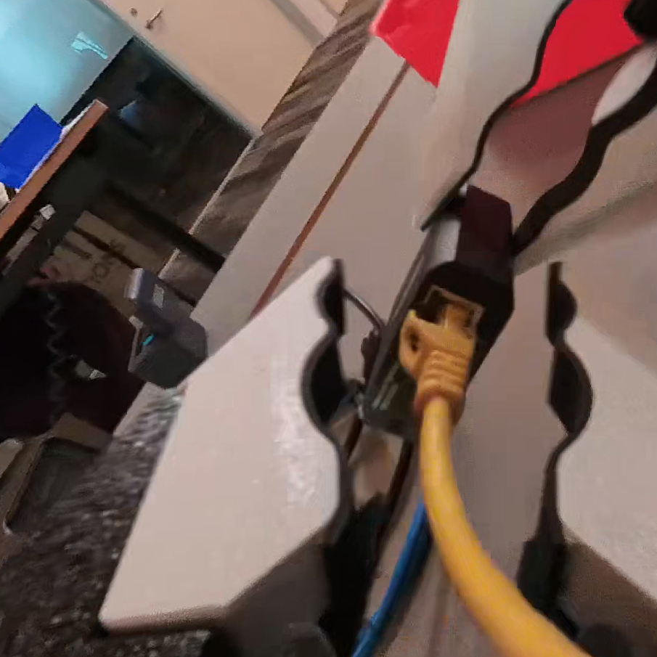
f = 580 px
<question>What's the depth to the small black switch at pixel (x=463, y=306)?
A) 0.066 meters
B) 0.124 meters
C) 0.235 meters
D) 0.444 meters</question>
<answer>B)</answer>
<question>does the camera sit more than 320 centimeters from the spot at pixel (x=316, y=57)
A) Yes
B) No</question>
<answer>A)</answer>
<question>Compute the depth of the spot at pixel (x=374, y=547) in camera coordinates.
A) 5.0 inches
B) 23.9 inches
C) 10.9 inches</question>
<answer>C)</answer>
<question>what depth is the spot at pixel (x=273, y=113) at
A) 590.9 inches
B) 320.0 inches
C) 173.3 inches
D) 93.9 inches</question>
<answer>C)</answer>
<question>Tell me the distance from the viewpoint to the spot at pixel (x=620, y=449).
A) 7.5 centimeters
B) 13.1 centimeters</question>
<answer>A)</answer>
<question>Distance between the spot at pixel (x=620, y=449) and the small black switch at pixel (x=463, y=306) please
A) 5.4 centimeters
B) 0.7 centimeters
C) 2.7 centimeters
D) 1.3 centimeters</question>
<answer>A)</answer>
